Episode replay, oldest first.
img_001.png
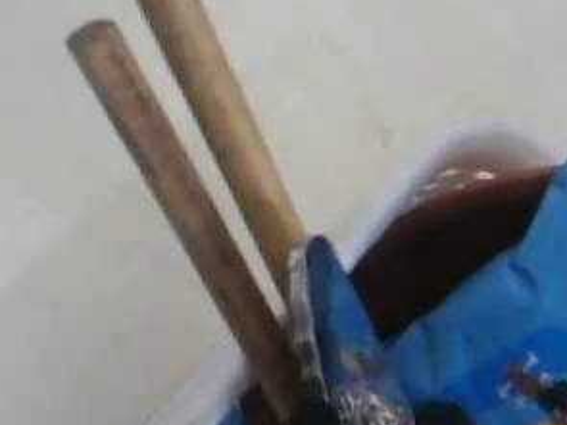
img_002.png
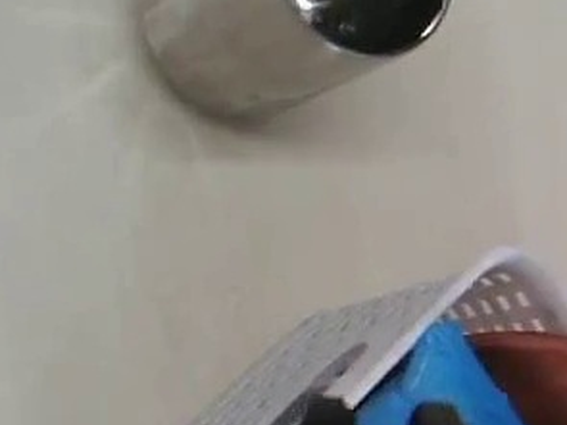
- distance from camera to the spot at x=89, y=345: 11.2 inches
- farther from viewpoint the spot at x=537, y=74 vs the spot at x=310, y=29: the spot at x=537, y=74
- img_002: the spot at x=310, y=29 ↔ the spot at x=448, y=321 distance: 3.2 inches
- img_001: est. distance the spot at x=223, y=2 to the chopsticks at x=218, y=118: 5.3 inches
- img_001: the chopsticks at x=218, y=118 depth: 4.8 inches
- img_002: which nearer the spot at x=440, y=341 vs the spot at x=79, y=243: the spot at x=440, y=341
